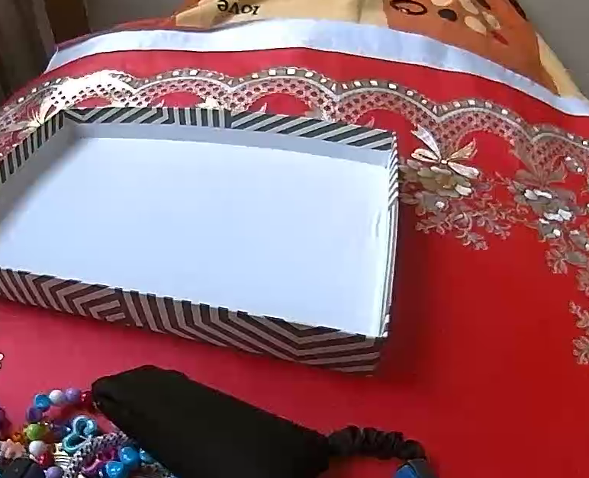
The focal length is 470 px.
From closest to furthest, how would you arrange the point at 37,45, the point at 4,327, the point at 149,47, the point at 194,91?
the point at 4,327, the point at 194,91, the point at 149,47, the point at 37,45

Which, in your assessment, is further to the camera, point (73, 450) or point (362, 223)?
point (362, 223)

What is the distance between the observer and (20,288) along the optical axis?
10.39 inches

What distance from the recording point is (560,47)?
72.5cm

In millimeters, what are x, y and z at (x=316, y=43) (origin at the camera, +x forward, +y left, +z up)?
(505, -31, 223)

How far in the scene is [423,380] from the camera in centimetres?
25.5

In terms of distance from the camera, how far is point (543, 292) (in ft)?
1.041

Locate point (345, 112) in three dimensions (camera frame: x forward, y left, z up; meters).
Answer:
(0.465, -0.054, 0.129)

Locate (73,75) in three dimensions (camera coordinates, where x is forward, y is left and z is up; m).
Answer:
(0.514, 0.258, 0.216)

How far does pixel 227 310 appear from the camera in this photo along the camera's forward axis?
0.781 feet

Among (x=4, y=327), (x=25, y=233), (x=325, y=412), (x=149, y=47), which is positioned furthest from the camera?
(x=149, y=47)

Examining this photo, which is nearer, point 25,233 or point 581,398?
point 581,398

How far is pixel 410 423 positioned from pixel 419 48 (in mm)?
423

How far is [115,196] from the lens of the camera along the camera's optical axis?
371 millimetres

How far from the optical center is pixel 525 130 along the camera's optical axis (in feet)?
1.525

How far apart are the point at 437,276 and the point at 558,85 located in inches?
16.89

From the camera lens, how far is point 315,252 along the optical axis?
1.066 ft

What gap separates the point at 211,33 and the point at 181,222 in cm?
30.6

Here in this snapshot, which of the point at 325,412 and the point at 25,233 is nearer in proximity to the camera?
the point at 325,412

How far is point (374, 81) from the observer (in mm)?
483

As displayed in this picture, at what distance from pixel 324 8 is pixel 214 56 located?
0.149 metres

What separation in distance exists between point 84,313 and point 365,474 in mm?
192

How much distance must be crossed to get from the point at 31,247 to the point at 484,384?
333 millimetres
